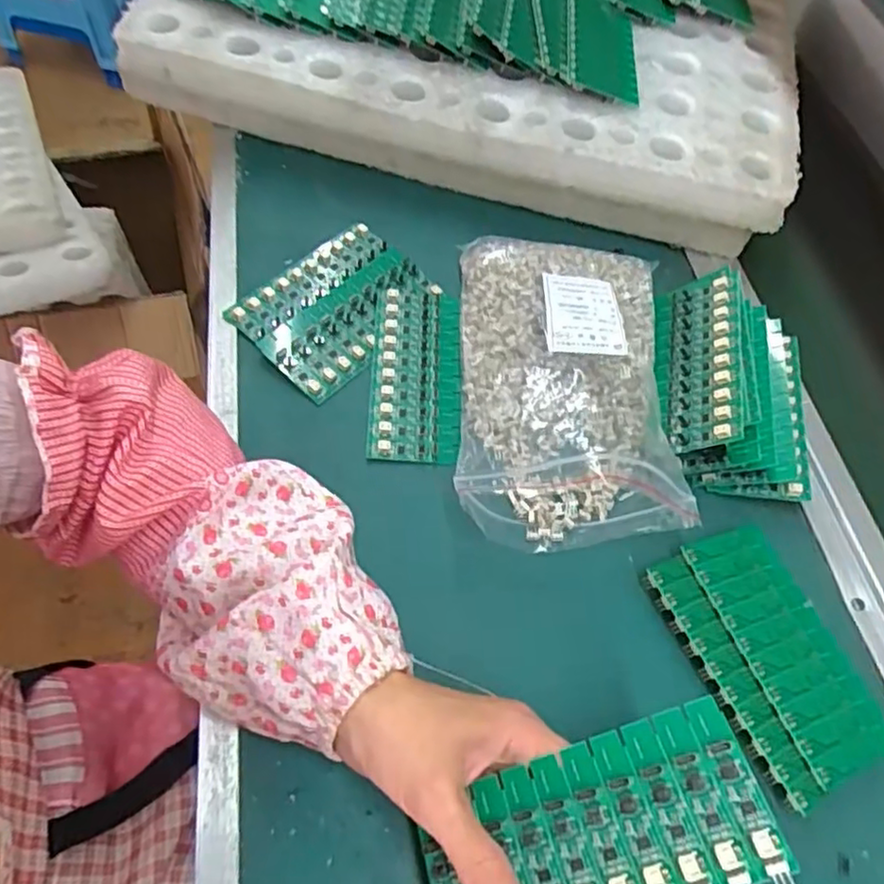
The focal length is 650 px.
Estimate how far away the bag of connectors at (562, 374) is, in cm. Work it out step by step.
Edges: (571, 246), (571, 549)
Actual span ≈ 20.2 cm
Span in the image = 549 - 246 = 303 px
Depth = focal length * actual span / span in the image = 650 * 20.2 / 303 = 43.3 cm
